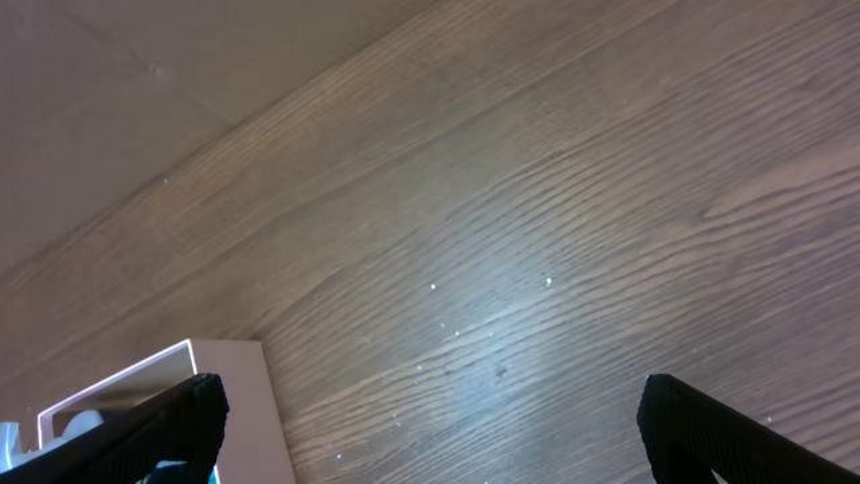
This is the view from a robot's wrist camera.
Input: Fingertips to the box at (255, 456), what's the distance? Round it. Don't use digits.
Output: thirty-eight centimetres
